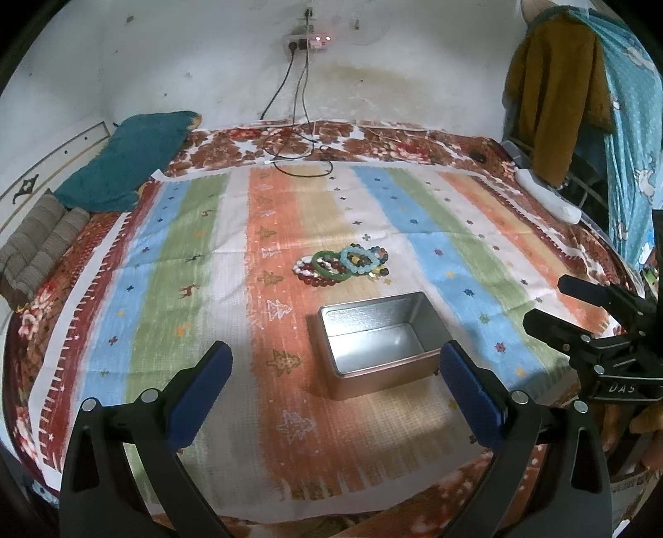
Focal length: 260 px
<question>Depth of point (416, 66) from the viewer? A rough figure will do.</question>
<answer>0.83m</answer>
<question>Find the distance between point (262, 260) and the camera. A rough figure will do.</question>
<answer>0.43m</answer>
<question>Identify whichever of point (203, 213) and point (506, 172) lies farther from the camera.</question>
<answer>point (506, 172)</answer>
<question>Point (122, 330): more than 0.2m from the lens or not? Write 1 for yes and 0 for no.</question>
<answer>1</answer>
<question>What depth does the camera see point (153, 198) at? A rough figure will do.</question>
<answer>0.56m</answer>
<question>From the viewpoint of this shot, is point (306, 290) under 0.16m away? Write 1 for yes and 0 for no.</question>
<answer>0</answer>
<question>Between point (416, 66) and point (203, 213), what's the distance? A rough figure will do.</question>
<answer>1.09m</answer>
